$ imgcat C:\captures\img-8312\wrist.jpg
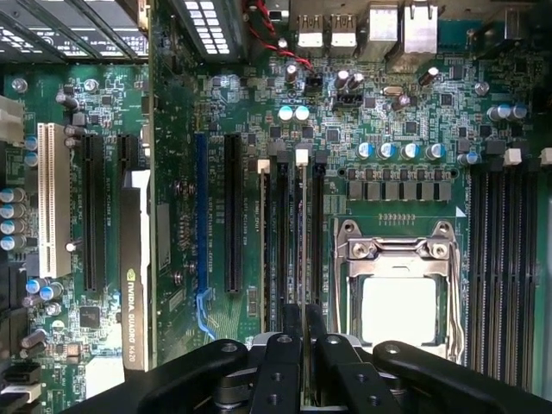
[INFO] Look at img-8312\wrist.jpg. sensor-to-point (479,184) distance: 193 millimetres
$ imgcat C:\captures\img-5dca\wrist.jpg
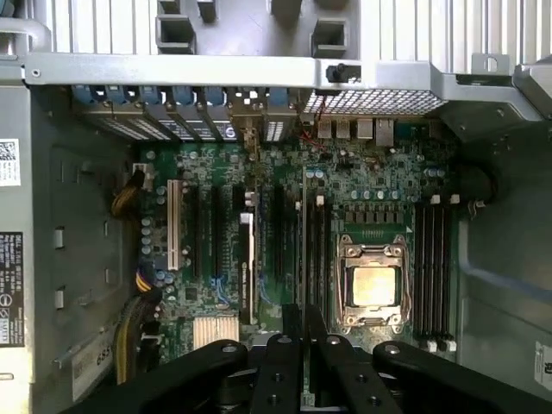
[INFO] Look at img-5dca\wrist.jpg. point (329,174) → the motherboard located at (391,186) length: 64 millimetres
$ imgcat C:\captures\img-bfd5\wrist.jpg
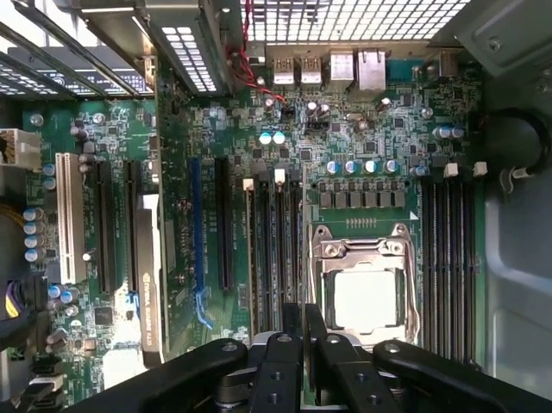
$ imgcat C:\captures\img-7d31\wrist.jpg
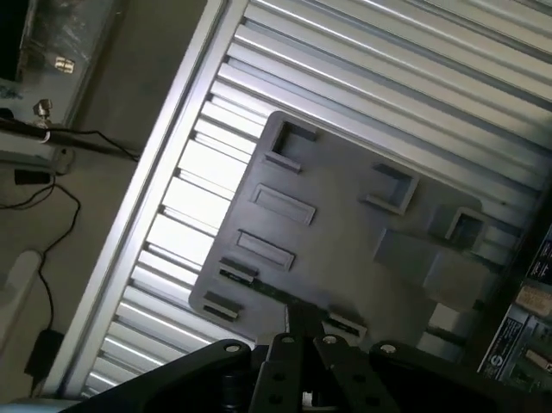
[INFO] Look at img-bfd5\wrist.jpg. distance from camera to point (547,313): 195 millimetres
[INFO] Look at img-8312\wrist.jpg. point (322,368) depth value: 101 millimetres
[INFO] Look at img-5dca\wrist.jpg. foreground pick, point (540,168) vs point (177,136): point (540,168)
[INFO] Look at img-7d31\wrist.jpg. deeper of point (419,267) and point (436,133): point (436,133)
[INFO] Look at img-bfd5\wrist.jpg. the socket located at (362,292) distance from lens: 235 millimetres
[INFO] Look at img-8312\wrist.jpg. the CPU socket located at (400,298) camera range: 195 millimetres
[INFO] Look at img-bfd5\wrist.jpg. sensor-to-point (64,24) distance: 137 millimetres
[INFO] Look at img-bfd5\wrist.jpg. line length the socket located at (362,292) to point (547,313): 105 millimetres
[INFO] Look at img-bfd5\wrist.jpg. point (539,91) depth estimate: 193 millimetres
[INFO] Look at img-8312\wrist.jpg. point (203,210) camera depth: 198 millimetres
